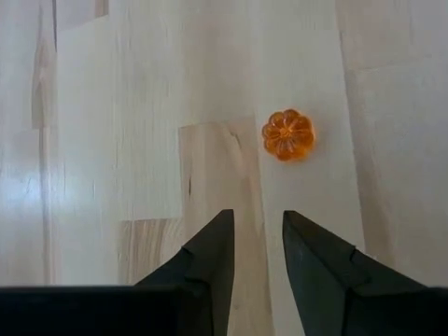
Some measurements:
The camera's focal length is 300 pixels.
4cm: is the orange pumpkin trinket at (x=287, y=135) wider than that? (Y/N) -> N.
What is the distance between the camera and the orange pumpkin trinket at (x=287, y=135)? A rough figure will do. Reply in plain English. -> I'd estimate 14cm.
